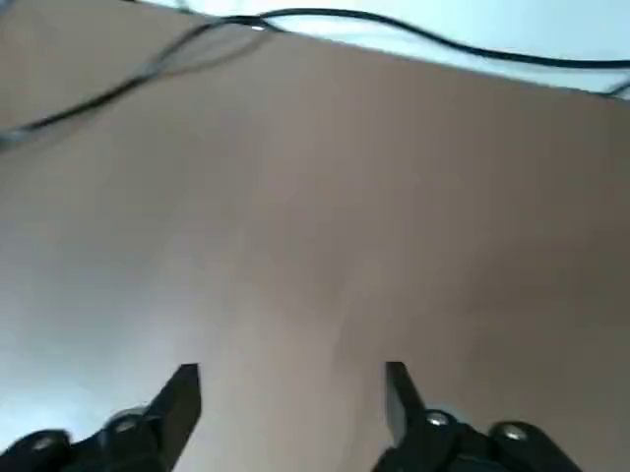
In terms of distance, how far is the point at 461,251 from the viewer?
0.730 ft

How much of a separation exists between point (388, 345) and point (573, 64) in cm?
21.5

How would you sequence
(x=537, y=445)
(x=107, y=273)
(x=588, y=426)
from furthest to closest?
(x=107, y=273), (x=588, y=426), (x=537, y=445)

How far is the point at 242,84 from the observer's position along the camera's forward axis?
26.2cm

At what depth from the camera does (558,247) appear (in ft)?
0.71

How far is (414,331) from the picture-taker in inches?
8.54

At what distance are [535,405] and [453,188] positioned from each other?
12.8 centimetres

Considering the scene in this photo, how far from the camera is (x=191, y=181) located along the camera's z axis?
0.828ft

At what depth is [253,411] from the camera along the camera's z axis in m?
0.22

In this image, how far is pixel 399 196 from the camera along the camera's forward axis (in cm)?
23.3

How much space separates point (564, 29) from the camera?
0.804 feet

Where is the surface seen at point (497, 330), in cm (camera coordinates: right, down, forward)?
(10.1, 5.2, 21.2)

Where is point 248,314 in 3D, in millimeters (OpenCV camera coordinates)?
(-41, 46, 231)

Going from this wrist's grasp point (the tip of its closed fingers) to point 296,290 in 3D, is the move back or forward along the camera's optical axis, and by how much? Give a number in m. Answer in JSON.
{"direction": "forward", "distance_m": 0.074}

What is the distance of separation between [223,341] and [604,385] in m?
0.21

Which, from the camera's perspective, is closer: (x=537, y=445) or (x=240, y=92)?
(x=537, y=445)

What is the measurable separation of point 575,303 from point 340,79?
0.20 meters

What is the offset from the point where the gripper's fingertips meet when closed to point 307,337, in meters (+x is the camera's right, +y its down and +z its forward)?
(0.003, 0.004, 0.068)

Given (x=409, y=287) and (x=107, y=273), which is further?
(x=107, y=273)

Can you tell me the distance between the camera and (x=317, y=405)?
0.22 metres

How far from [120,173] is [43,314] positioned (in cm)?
10.5

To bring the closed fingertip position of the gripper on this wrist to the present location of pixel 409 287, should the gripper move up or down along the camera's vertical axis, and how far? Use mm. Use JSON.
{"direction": "up", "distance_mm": 25}

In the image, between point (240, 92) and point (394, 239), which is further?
point (240, 92)

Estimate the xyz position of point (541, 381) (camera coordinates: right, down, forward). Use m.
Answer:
(0.122, 0.078, 0.204)

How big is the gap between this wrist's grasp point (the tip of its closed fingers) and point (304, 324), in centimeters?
7.0

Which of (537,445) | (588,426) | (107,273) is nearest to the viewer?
(537,445)

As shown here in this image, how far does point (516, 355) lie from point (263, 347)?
14.2 cm
